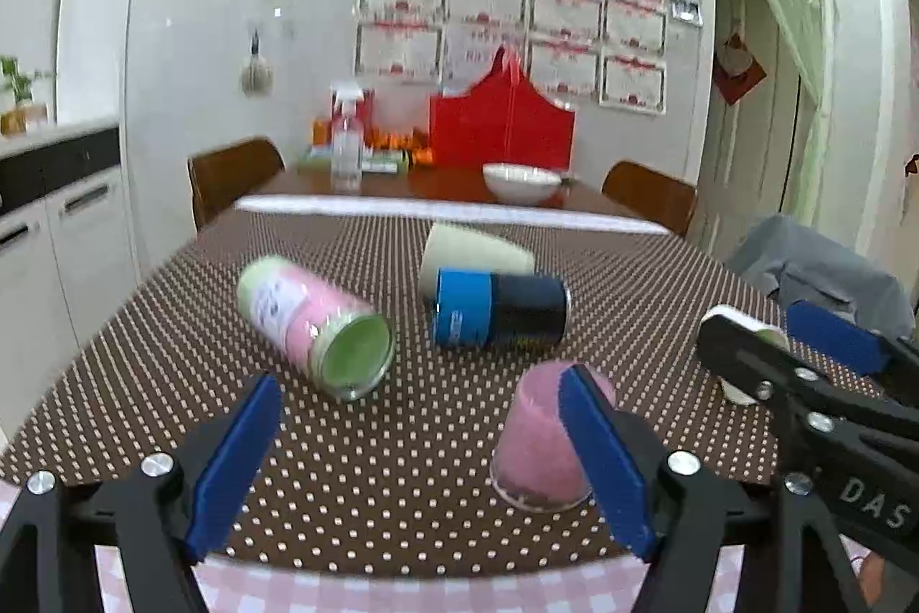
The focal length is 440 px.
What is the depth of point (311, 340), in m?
0.29
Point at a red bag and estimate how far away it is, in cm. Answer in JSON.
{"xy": [503, 123], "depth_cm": 119.1}
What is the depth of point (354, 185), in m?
0.94
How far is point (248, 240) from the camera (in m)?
0.58
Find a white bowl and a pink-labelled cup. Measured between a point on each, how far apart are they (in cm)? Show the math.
White bowl: at (519, 184), depth ≈ 85.5 cm
Pink-labelled cup: at (535, 469), depth ≈ 21.4 cm
Offset across the image ≈ 29.5 cm
Depth offset = 85.5 − 21.4 = 64.1 cm
Straight-line distance = √(offset across the image² + depth offset²) = √(29.5² + 64.1²) = 70.6 cm
